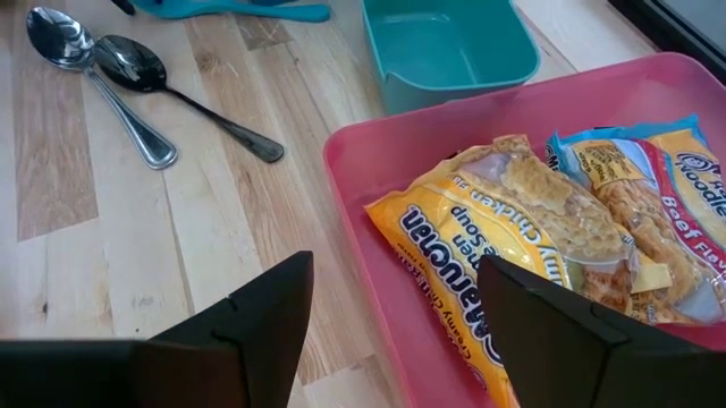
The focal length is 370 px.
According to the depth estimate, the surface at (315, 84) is 11.8 inches from the camera.
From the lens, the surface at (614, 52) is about 13.3 inches away.
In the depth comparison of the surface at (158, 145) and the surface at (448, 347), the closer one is the surface at (448, 347).
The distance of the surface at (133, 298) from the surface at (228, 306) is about 7.2 inches.
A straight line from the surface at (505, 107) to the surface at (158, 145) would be 9.4 inches long.
